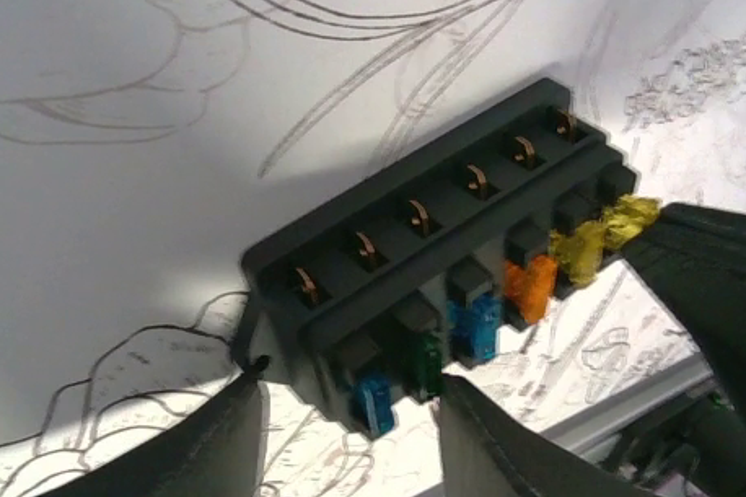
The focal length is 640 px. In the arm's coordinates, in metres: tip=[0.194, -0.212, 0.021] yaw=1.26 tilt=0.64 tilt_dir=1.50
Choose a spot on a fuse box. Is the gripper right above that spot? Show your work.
Fuse box: at (393, 282)
Going straight down, the gripper lands at: (329, 385)
Offset right in the picture ≈ 0.013 m
Offset up in the picture ≈ 0.028 m
Picture right, in the arm's axes = (cos(yaw), sin(yaw)) = (cos(1.26), sin(1.26)) = (0.306, 0.952)
Picture up, in the arm's axes = (-sin(yaw), cos(yaw)) = (-0.952, 0.306)
Move = offset right · picture right + offset up · picture up = 0.013 · (0.306, 0.952) + 0.028 · (-0.952, 0.306) = (-0.023, 0.021) m
Goal = tip + move = (0.194, -0.212) + (-0.023, 0.021) = (0.171, -0.191) m
Distance to move = √((-0.023)² + 0.021²) = 0.031 m
Lined up (within 0.02 m)? 0.031 ≥ 0.02, so no
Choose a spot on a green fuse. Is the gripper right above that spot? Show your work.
Green fuse: at (425, 346)
Going straight down, the gripper lands at: (329, 385)
Offset right in the picture ≈ 0.013 m
Offset up in the picture ≈ 0.019 m
Picture right, in the arm's axes = (cos(yaw), sin(yaw)) = (cos(1.26), sin(1.26)) = (0.306, 0.952)
Picture up, in the arm's axes = (-sin(yaw), cos(yaw)) = (-0.952, 0.306)
Move = offset right · picture right + offset up · picture up = 0.013 · (0.306, 0.952) + 0.019 · (-0.952, 0.306) = (-0.014, 0.018) m
Goal = tip + move = (0.194, -0.212) + (-0.014, 0.018) = (0.180, -0.194) m
Distance to move = √((-0.014)² + 0.018²) = 0.023 m
Lined up (within 0.02 m)? 0.023 ≥ 0.02, so no
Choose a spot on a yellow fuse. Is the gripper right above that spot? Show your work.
Yellow fuse: at (632, 215)
Going straight down, the gripper lands at: (329, 385)
Offset right in the picture ≈ 0.078 m
Offset up in the picture ≈ 0.026 m
Picture right, in the arm's axes = (cos(yaw), sin(yaw)) = (cos(1.26), sin(1.26)) = (0.306, 0.952)
Picture up, in the arm's axes = (-sin(yaw), cos(yaw)) = (-0.952, 0.306)
Move = offset right · picture right + offset up · picture up = 0.078 · (0.306, 0.952) + 0.026 · (-0.952, 0.306) = (-0.001, 0.082) m
Goal = tip + move = (0.194, -0.212) + (-0.001, 0.082) = (0.193, -0.130) m
Distance to move = √((-0.001)² + 0.082²) = 0.082 m
Lined up (within 0.02 m)? 0.082 ≥ 0.02, so no
